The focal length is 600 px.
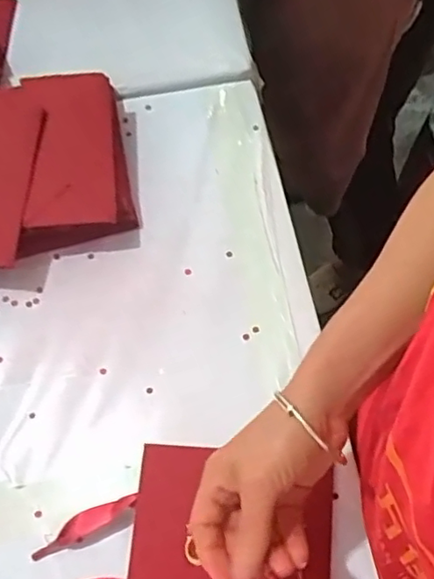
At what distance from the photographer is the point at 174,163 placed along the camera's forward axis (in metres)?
0.584

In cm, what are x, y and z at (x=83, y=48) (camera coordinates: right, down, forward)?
(-11.0, -20.5, 61.4)

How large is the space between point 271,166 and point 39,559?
37.5 cm

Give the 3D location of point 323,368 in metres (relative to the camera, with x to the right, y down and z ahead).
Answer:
(0.062, 0.046, 0.338)

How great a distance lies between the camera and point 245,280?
51.2 cm

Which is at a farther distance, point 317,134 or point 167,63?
point 317,134

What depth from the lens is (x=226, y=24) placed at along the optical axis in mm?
630

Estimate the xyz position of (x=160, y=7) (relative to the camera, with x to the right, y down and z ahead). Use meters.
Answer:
(-0.044, -0.254, 0.640)

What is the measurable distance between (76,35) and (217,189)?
192 millimetres

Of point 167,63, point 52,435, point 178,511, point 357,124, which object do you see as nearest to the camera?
point 178,511

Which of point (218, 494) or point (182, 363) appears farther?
point (182, 363)

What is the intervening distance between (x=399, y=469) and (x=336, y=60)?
1.795 feet

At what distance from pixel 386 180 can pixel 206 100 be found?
0.719m

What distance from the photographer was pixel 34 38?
62.2 centimetres

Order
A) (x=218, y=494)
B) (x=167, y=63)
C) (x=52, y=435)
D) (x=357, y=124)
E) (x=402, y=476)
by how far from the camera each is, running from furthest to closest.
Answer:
(x=357, y=124) > (x=167, y=63) > (x=52, y=435) > (x=218, y=494) > (x=402, y=476)

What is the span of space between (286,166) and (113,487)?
2.079 ft

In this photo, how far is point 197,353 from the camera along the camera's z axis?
48.5 centimetres

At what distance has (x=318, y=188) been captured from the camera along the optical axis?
3.026 feet

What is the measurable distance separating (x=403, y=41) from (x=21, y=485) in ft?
2.049

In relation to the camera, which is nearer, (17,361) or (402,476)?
(402,476)

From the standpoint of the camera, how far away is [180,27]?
2.076 ft

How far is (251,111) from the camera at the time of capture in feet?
1.955

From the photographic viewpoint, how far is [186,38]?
625 mm
